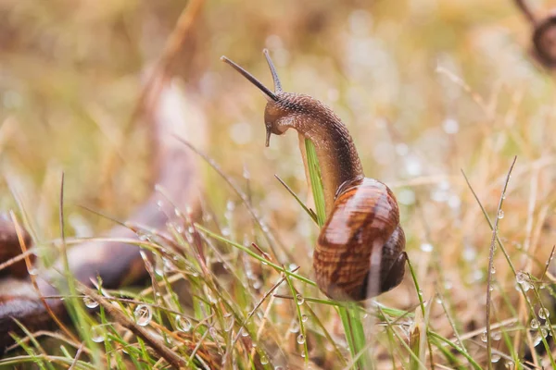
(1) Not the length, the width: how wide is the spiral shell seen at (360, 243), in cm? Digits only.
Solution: 2.0
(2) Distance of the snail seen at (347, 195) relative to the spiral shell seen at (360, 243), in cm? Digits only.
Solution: 1.0
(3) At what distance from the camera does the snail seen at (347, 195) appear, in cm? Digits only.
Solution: 13.9
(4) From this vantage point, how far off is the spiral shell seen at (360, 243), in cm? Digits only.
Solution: 13.3
